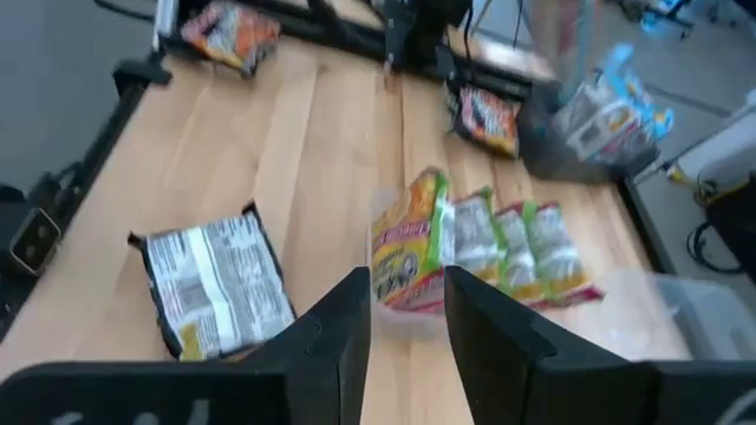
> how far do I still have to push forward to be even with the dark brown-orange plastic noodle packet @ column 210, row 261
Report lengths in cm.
19.8cm.
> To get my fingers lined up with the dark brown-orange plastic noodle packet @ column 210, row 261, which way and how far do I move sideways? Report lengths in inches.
6.0in left.
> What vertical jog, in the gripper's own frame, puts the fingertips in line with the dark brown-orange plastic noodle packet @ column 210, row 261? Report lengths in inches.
3.8in down.
